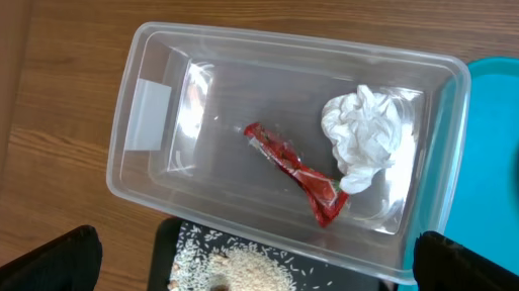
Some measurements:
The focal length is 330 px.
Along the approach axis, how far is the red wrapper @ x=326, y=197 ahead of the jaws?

0.213 metres

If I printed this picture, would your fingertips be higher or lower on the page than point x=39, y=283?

higher

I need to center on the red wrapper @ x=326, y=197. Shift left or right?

right

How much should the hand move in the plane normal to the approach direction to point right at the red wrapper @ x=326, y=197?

right by 0.072 metres, down by 0.150 metres

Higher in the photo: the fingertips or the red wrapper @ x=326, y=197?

the red wrapper @ x=326, y=197

